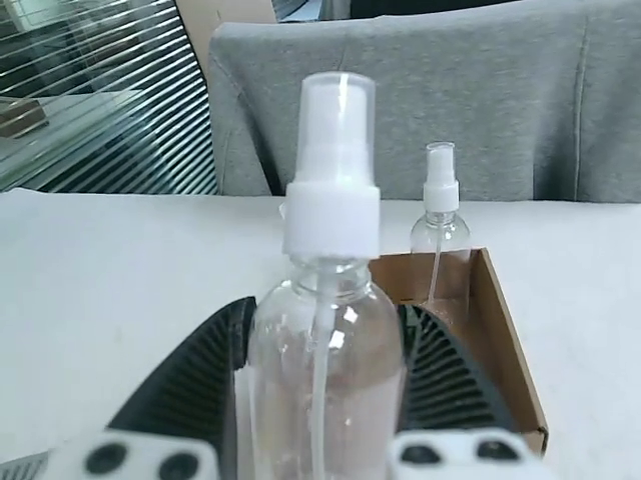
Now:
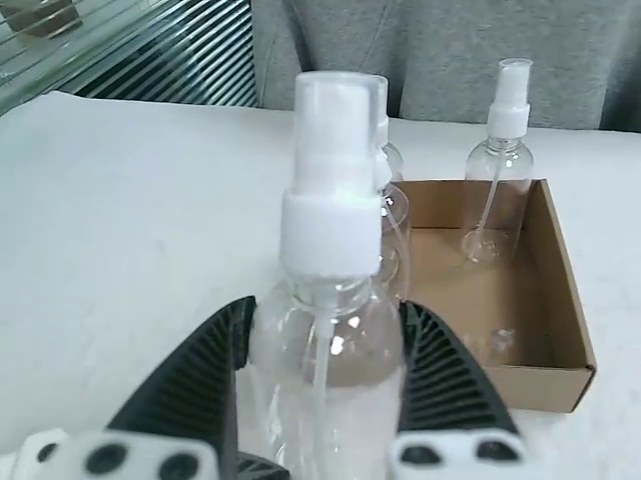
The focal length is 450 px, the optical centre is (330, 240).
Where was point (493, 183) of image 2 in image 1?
[436, 255]
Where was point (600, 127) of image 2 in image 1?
[534, 198]
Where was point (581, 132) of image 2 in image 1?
[516, 203]
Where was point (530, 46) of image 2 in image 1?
[461, 130]
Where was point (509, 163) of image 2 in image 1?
[448, 235]
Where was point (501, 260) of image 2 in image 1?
[454, 327]
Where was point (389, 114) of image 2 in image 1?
hidden
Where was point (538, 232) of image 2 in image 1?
[485, 298]
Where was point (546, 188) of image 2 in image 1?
[486, 256]
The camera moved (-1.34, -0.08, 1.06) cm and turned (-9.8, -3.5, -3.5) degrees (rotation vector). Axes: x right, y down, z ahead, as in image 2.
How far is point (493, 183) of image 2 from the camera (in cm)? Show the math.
Same point in image 1: (436, 255)
Lens distortion: small
Without the rotation = (436, 255) rotated by (9.8, 3.5, 3.5) degrees = (468, 185)
Disparity in x = 468 - 493 = -25 px
Pixels from centre = 468 - 330 = 138 px
Depth = (focal length * move right - pixels from centre * move ahead) / disparity = (450 * (-1.34) - 138 * 1.06) / (-25) = (-603 - 146.28) / (-25) = -749.28 / (-25) = 30.0 cm
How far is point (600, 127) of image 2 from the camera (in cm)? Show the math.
Same point in image 1: (534, 198)
Lens distortion: small
Without the rotation = (534, 198) rotated by (9.8, 3.5, 3.5) degrees = (580, 130)
Disparity in x = 580 - 600 = -20 px
Pixels from centre = 580 - 330 = 250 px
Depth = (focal length * move right - pixels from centre * move ahead) / disparity = (450 * (-1.34) - 250 * 1.06) / (-20) = (-603 - 265) / (-20) = -868 / (-20) = 43.4 cm
